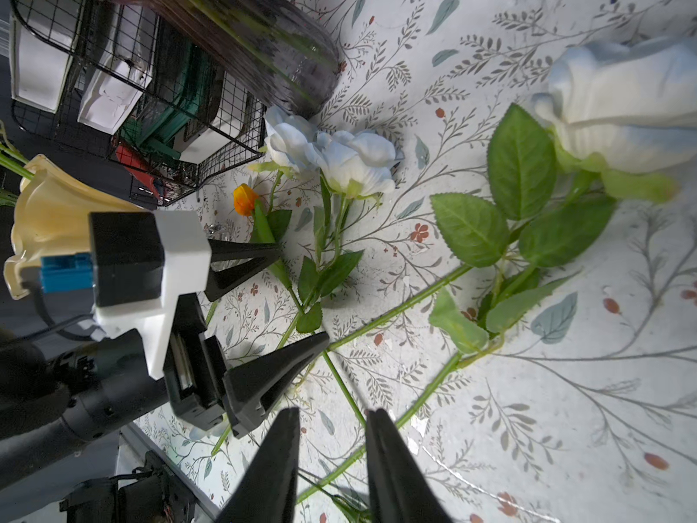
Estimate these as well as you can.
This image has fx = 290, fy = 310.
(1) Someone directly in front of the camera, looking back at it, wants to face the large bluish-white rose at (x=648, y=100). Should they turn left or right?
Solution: left
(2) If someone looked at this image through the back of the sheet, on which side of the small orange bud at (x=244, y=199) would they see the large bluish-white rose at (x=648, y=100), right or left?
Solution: left
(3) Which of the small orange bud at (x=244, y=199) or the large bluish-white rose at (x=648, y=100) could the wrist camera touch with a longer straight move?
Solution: the small orange bud
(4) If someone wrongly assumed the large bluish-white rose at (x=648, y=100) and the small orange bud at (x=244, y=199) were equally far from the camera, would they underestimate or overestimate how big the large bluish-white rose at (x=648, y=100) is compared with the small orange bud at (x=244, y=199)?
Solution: overestimate
